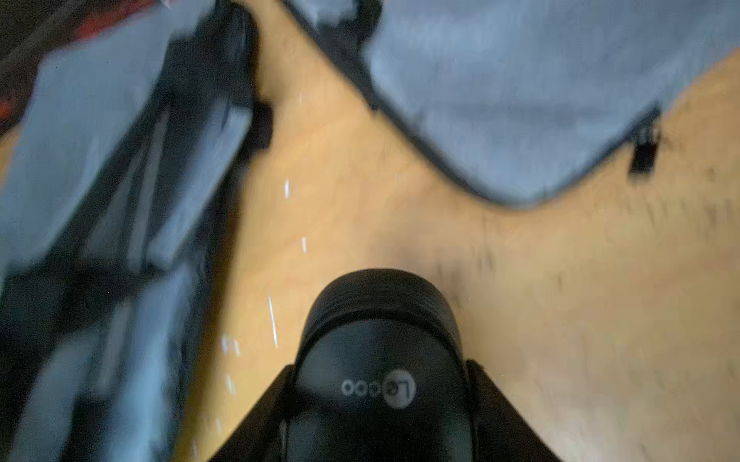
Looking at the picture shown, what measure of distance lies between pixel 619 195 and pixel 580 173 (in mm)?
38

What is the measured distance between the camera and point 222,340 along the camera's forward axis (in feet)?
0.609

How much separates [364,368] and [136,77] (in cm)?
30.3

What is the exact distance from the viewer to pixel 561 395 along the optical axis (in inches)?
4.74

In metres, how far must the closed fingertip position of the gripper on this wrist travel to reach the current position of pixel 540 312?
0.094

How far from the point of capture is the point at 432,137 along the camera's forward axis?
137 millimetres

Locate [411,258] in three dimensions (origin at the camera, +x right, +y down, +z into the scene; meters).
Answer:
(0.026, 0.016, 0.157)

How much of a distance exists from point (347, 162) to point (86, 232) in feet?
0.552

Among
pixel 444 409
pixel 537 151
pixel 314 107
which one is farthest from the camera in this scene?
pixel 314 107

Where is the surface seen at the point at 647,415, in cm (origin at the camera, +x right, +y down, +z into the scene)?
(11.9, 7.4, 11.0)

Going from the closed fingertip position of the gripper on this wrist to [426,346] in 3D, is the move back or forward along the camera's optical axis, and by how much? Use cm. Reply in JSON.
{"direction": "back", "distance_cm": 2.3}

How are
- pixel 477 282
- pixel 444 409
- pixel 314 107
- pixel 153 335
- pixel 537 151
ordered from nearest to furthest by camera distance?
pixel 444 409 → pixel 537 151 → pixel 477 282 → pixel 153 335 → pixel 314 107

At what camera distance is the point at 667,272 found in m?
0.119

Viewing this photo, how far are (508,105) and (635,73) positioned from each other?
50 mm

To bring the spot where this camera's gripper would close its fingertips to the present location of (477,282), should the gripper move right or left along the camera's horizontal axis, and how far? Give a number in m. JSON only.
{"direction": "right", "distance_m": 0.059}

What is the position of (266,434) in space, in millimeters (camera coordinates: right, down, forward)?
(-27, 50, 68)

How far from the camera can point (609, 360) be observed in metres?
0.118

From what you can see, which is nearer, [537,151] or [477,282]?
[537,151]

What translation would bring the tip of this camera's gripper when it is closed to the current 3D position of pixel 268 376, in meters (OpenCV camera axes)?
(-0.066, 0.038, 0.074)

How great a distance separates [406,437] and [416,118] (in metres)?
0.132

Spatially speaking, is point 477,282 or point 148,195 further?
point 148,195

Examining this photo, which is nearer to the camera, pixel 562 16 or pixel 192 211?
pixel 562 16

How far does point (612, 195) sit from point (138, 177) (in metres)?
0.295

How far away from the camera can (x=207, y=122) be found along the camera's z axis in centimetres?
19.2

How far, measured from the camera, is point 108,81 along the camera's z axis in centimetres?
24.2

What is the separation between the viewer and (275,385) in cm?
8.2

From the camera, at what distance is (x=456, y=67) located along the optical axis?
0.141m
